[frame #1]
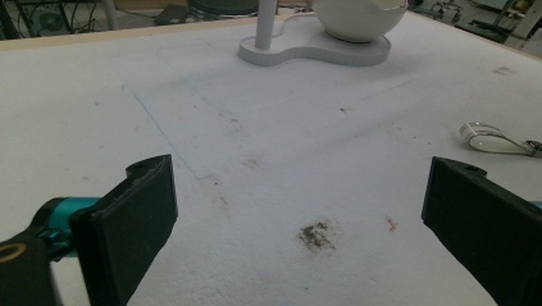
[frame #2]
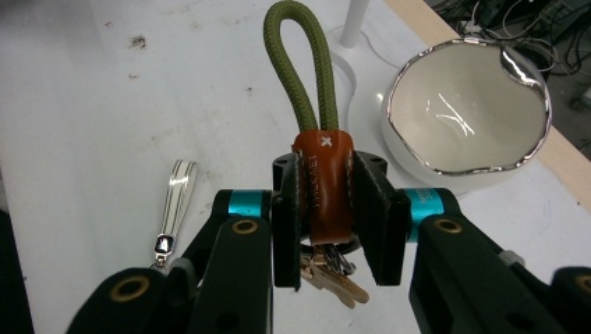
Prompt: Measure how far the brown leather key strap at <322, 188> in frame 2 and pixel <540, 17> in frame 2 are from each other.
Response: About 67.7 inches.

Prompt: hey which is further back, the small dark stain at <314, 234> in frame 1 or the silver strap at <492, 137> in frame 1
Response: The silver strap is further.

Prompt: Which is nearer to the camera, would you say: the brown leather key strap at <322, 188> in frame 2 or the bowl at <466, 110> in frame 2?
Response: The brown leather key strap, I think.

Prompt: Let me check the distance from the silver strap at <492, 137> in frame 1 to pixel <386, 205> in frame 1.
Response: Roughly 6.6 inches in a straight line.

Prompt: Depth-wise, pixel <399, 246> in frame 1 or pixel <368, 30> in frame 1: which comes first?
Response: Closer: pixel <399, 246> in frame 1

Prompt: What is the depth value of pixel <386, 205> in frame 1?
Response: Roughly 7.9 inches.

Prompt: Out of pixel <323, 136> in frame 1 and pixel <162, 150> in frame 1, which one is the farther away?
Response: It's pixel <323, 136> in frame 1.

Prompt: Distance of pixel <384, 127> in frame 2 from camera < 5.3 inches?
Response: no

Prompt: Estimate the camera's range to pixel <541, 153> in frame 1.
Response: Around 10.7 inches.

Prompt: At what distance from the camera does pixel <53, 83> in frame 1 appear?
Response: I'd estimate 10.2 inches.

